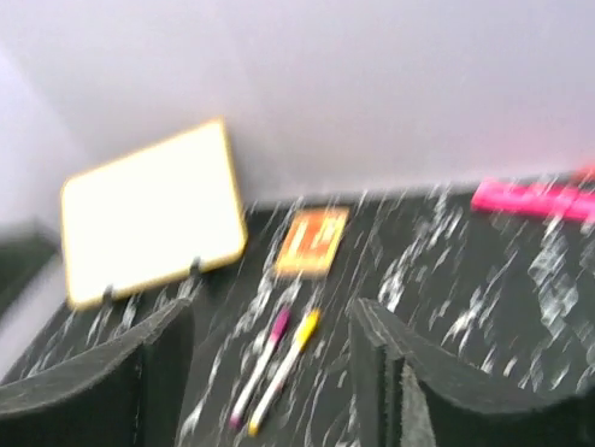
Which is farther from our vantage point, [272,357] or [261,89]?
[261,89]

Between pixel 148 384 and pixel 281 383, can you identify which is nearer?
pixel 148 384

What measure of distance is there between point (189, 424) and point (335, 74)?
443 mm

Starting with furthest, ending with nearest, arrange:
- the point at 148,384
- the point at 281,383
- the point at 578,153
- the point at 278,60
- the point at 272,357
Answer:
the point at 278,60, the point at 578,153, the point at 272,357, the point at 281,383, the point at 148,384

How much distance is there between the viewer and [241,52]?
2.064ft

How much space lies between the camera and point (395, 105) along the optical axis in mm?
597

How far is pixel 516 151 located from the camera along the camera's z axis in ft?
1.884

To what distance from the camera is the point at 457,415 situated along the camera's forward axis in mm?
64

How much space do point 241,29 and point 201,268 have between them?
1.069 feet

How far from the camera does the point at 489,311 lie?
1.480 ft

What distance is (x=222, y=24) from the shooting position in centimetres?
61.0

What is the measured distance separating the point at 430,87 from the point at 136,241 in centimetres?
45.8

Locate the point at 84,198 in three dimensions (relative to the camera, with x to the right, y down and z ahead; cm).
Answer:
(-33.9, -4.0, 75.6)

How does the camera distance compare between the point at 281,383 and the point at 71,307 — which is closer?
the point at 281,383

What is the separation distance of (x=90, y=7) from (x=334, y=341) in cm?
55.4

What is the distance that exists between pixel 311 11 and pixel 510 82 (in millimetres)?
236

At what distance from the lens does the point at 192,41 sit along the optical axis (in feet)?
2.109

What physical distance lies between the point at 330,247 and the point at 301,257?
0.039m

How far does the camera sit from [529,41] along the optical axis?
49.4cm

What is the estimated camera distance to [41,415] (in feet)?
0.176

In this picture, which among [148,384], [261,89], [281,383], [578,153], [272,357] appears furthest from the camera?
[261,89]

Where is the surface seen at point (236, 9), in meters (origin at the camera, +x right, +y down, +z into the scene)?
(-0.074, -0.259, 0.589)

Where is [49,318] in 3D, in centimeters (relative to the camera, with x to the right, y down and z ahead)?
(-40.7, 15.6, 76.5)
